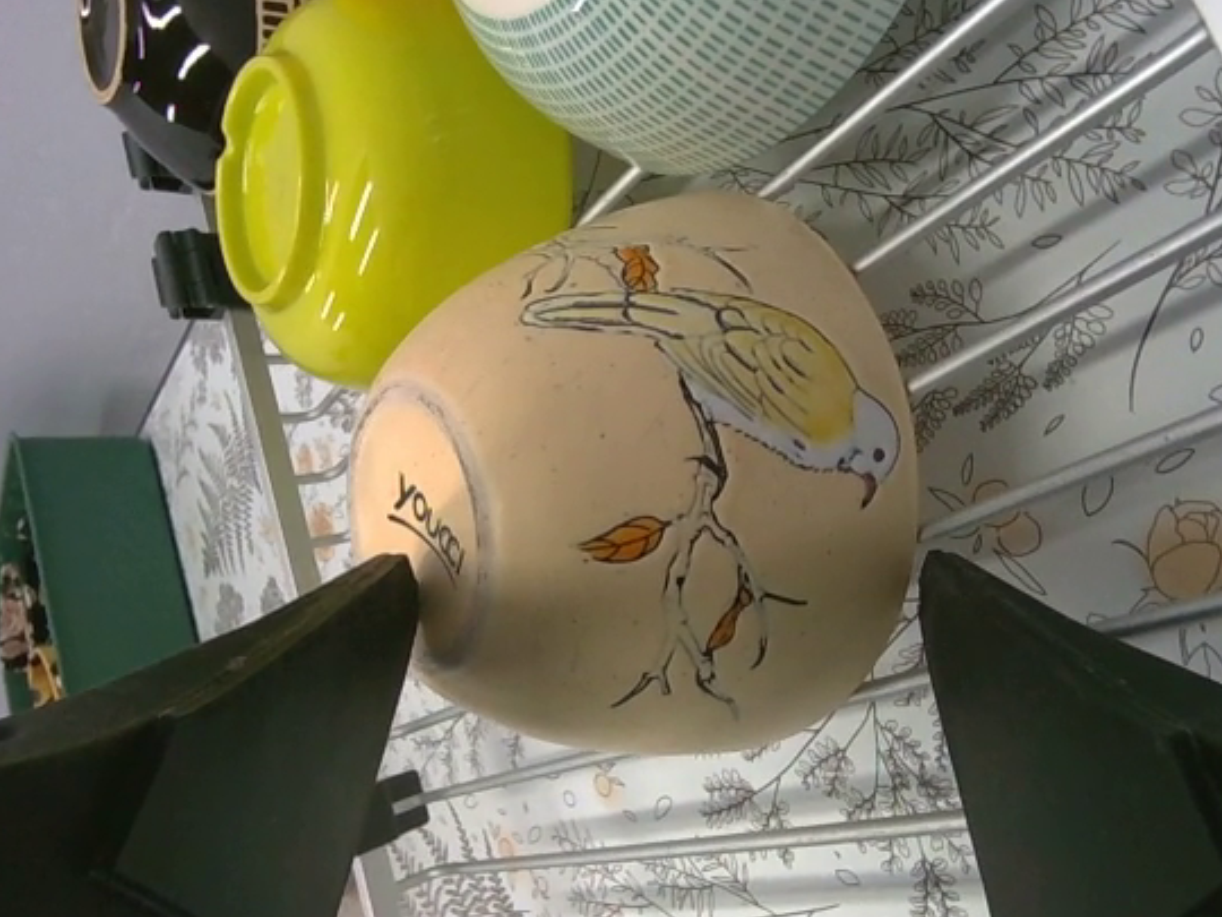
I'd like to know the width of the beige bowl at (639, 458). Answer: ~8.6 cm
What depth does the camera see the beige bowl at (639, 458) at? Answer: ~13.2 cm
